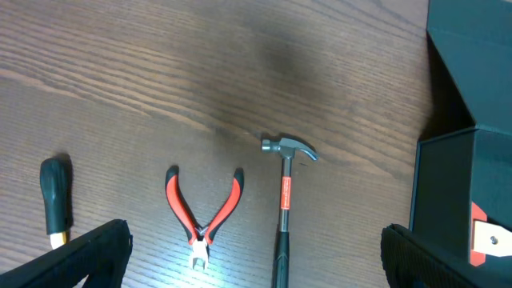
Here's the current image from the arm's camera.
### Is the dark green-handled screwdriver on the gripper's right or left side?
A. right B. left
B.

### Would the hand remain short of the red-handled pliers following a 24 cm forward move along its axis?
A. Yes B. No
B.

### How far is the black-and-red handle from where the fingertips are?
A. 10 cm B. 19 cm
B.

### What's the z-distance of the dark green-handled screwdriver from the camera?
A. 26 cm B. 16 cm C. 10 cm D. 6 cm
A.

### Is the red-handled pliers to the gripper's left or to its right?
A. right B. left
B.

